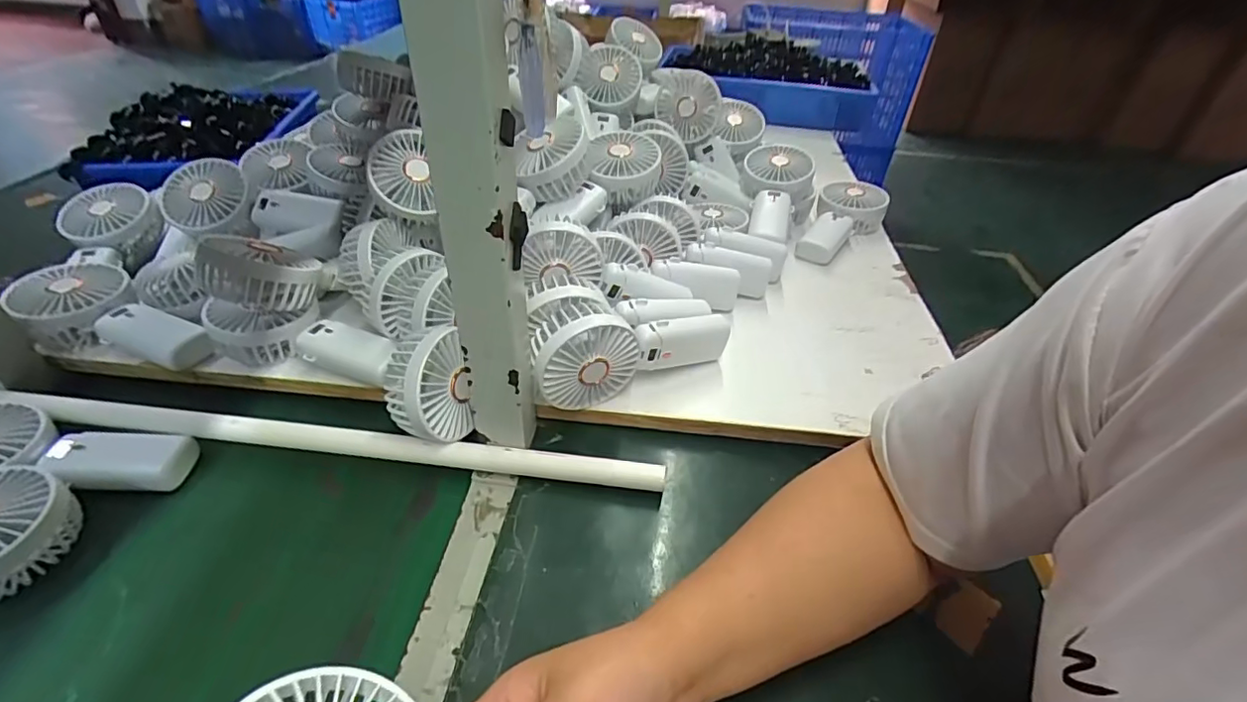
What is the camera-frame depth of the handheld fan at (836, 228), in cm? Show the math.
Opposite edges: (863, 181), (823, 265)
Real size across the view ≈ 11.9 cm
Apparent size = √((863 − 823)² + (265 − 181)²) = 93 px
Focal length ≈ 570 px
Depth = focal length × real size ÷ apparent size = 570 × 11.9 ÷ 93 = 72.9 cm
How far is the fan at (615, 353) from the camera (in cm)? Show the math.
Opposite edges: (531, 348), (725, 348)
Real size across the view ≈ 16.5 cm
Apparent size = 725 − 531 = 194 px
Depth = focal length × real size ÷ apparent size = 570 × 16.5 ÷ 194 = 48.5 cm
